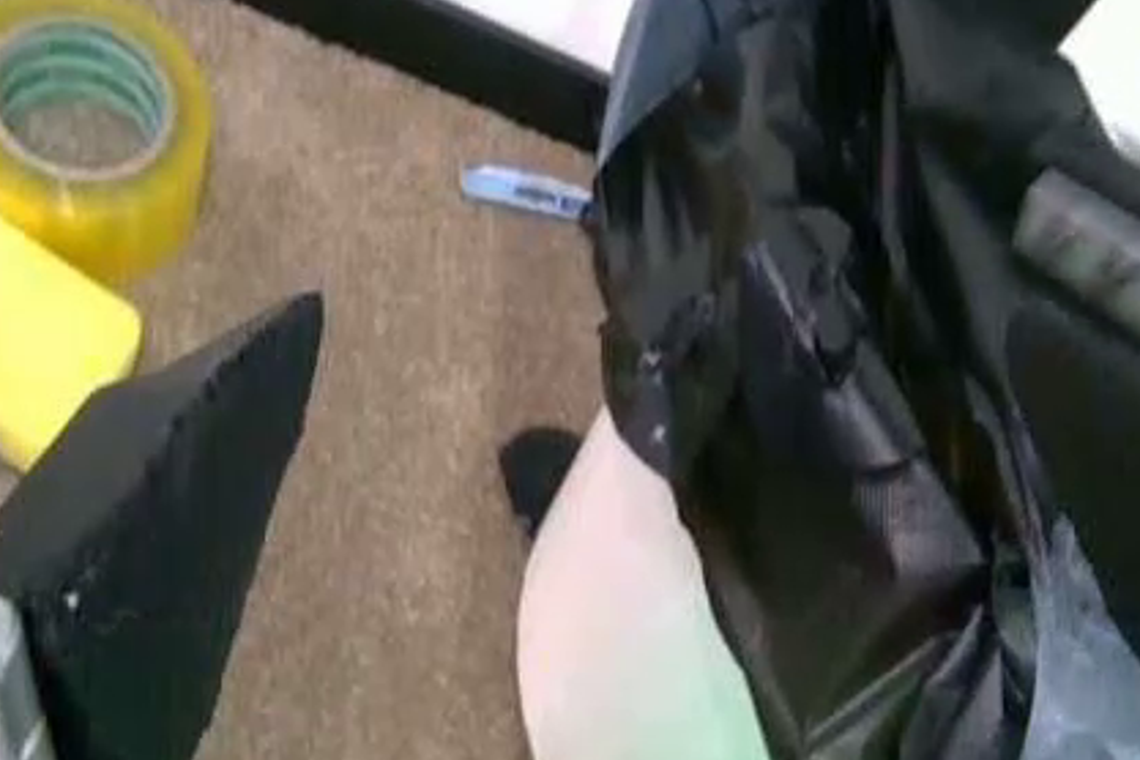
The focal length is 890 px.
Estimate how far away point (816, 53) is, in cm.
29.7
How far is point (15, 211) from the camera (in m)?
0.409
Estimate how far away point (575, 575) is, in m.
0.369
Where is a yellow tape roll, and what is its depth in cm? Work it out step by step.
Pixel: (50, 42)
Edges: (11, 223), (147, 11)
Apparent size = √((147 − 11)² + (223 − 11)²) = 252 px
Physical size ≈ 11.9 cm
Depth = focal length × physical size / apparent size = 890 × 11.9 / 252 = 42.0 cm
